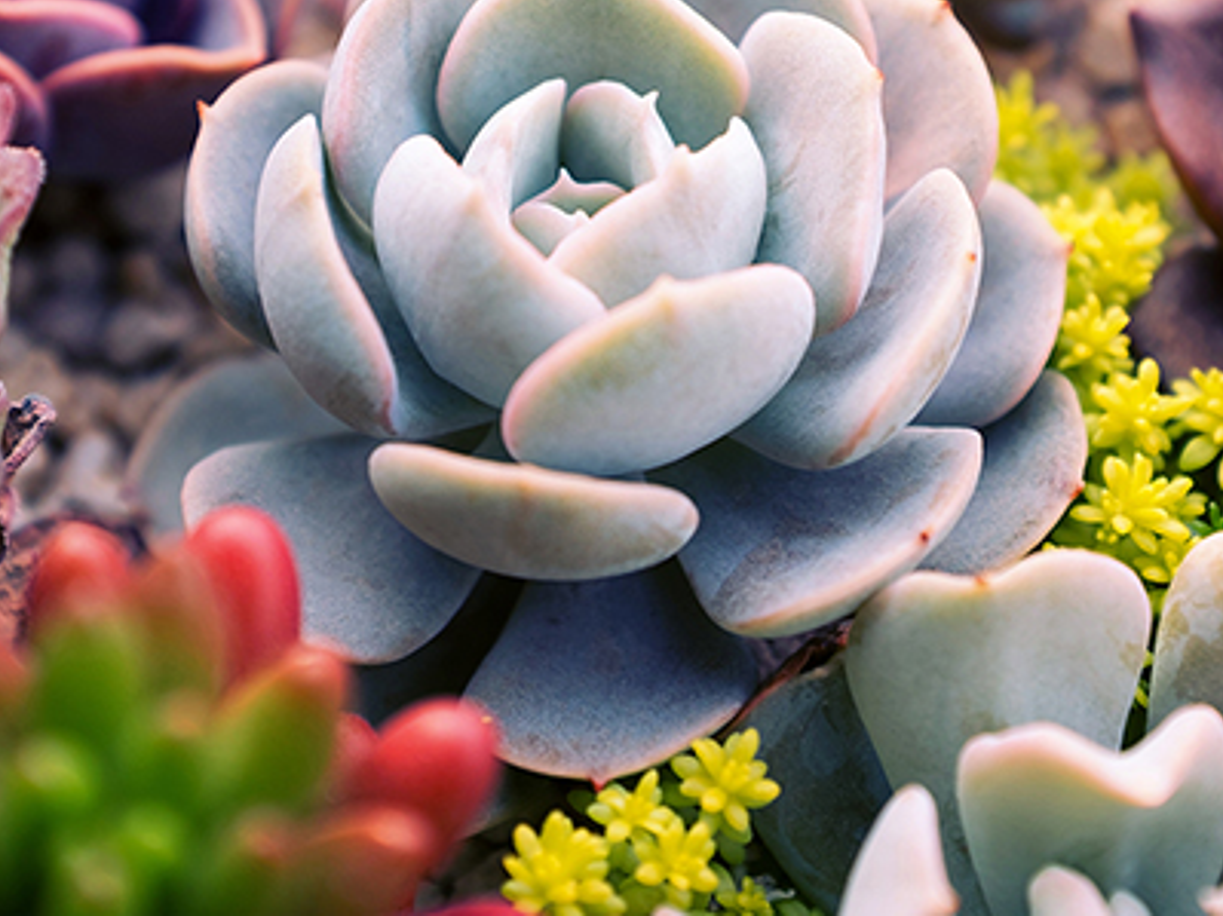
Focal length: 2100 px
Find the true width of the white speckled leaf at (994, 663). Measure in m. 0.03 m.
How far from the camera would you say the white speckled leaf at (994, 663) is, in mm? 188 mm.
